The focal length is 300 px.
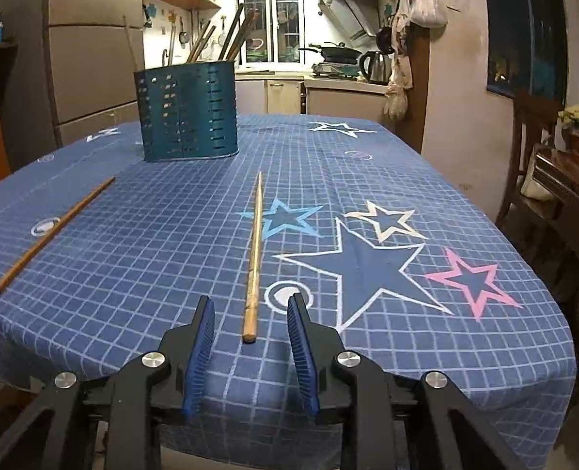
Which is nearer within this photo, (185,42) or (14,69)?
(14,69)

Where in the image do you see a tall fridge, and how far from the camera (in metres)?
(76, 26), 0.621 metres

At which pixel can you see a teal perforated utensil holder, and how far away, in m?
(188, 113), 0.369 m

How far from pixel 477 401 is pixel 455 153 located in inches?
59.83

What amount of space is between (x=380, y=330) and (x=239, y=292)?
3.32 inches

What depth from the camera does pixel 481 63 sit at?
42.38 inches

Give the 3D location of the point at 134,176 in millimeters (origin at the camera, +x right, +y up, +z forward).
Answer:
(-201, 77, 347)

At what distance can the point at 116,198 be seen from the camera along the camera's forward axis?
28.8 centimetres

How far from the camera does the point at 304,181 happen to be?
32.9cm

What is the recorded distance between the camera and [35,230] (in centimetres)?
22.2

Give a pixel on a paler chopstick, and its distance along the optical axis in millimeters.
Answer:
(253, 255), 200 millimeters

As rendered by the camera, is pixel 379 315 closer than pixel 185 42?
Yes

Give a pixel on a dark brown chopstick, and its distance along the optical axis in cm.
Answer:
[54, 228], 21.8 cm

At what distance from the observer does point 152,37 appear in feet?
6.650

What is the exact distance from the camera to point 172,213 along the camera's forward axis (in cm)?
25.9

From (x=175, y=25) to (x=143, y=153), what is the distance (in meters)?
2.908

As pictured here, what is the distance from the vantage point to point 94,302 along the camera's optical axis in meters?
0.153

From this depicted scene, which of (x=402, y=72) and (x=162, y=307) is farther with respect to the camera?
(x=402, y=72)

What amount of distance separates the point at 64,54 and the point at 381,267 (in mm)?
1071

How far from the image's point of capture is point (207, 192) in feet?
0.984

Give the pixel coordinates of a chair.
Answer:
(531,146)

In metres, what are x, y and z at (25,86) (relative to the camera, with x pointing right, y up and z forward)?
(-0.888, 0.515, 0.624)
